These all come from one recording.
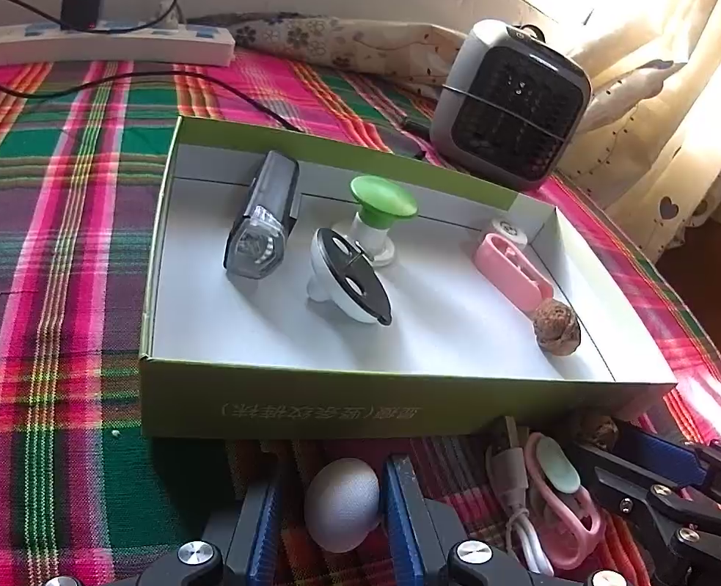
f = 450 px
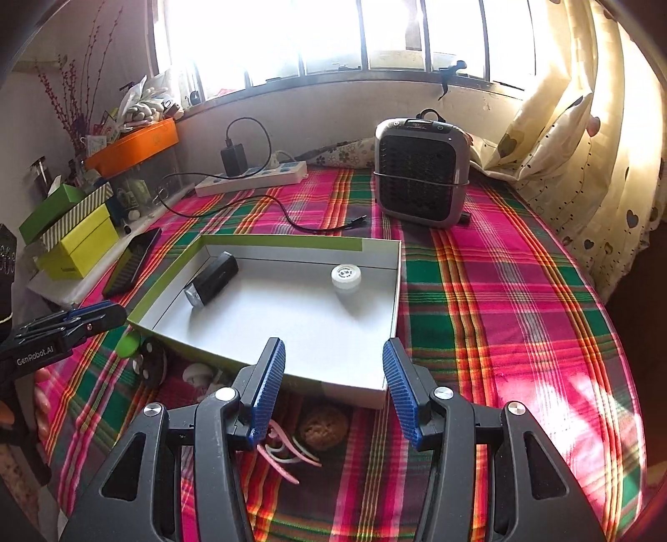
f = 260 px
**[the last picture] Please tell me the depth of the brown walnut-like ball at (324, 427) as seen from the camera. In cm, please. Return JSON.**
{"value_cm": 13.1}

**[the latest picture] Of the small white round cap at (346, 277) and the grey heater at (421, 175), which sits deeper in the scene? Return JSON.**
{"value": "grey heater"}

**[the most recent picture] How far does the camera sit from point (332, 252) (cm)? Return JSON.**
{"value_cm": 25.9}

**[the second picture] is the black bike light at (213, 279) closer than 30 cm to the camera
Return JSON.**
{"value": true}

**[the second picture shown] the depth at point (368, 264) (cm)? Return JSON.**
{"value_cm": 25.6}

